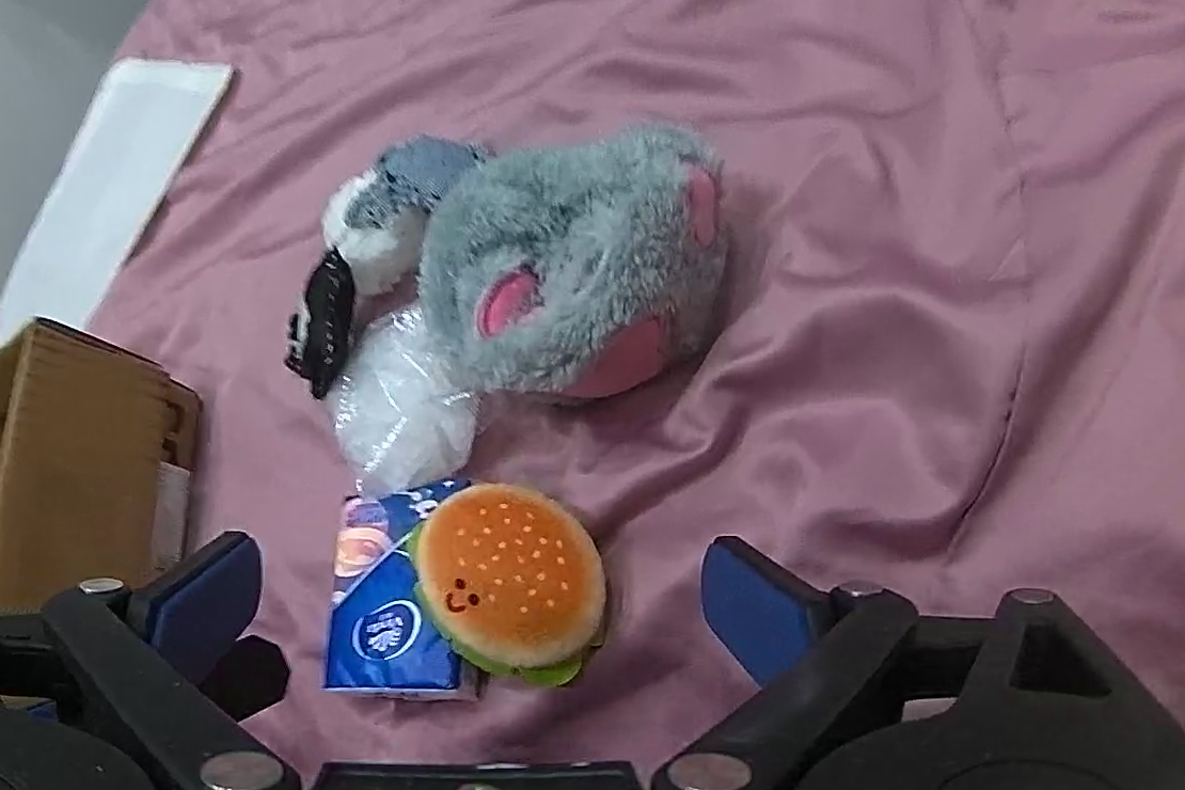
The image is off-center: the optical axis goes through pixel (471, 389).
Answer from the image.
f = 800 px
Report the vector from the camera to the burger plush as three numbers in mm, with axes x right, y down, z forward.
[9, 62, 214]

